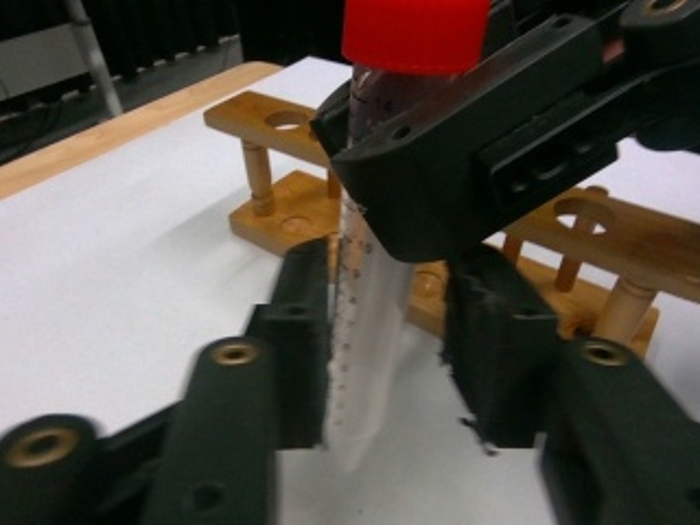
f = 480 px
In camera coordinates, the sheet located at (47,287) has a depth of 281 mm.
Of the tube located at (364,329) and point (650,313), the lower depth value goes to the tube located at (364,329).
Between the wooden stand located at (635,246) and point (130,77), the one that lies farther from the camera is point (130,77).
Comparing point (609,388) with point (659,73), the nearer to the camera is point (609,388).
